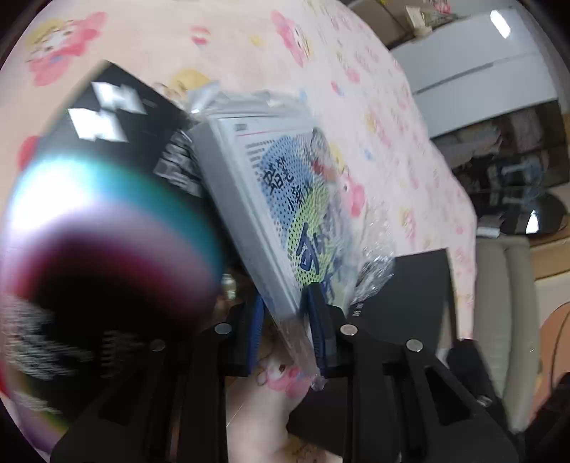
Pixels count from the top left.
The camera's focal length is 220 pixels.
1. Is the camera more than 0.056 m away from the plastic-wrapped cartoon packet near (285, 199)? (yes/no)
yes
2. Is the camera more than 0.2 m away from the spot at pixel (301, 315)? (yes/no)
no
3. Is the camera more than 0.3 m away from the spot at pixel (249, 83)? (yes/no)
no
4. Is the camera more than 0.05 m away from the spot at pixel (259, 221)? (yes/no)
yes
5. Is the camera more than 0.4 m away from the black container near (409, 284)? (yes/no)
no
6. Is the camera more than 0.18 m away from the spot at pixel (181, 322)? (yes/no)
no
7. Work out how far the spot at pixel (218, 238) is from the camera's viewpoint. I need it in meters.
About 0.099 m.
